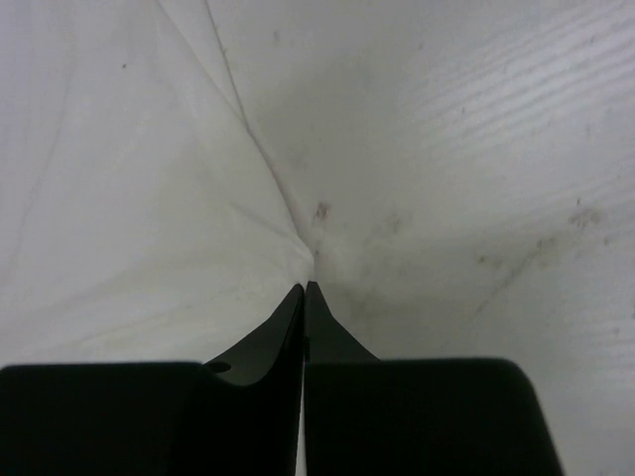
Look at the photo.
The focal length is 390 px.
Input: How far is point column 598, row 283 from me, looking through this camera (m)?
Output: 0.131 meters from the camera.
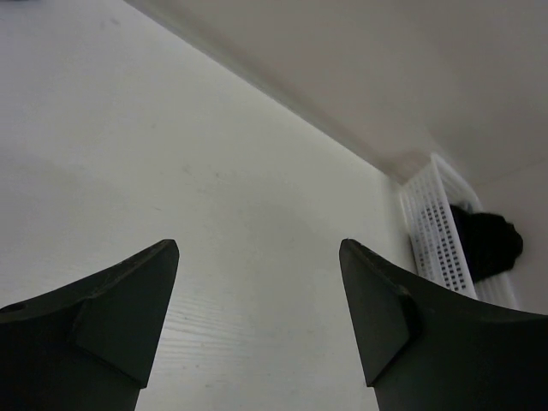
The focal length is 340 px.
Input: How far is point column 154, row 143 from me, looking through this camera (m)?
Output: 0.371 meters from the camera.
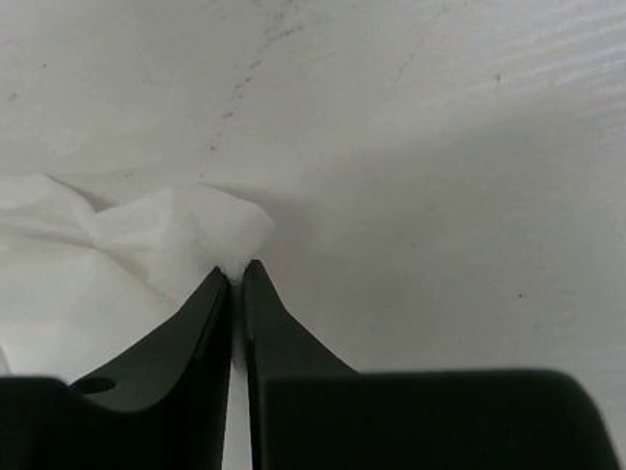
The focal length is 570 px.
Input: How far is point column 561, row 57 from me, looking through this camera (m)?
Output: 0.137 meters from the camera.
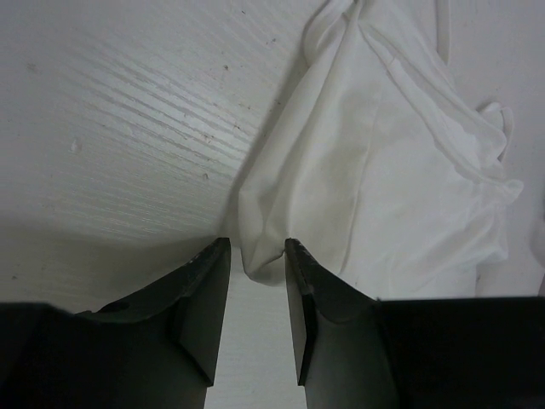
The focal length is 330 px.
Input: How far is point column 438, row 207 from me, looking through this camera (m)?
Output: 0.283 meters from the camera.
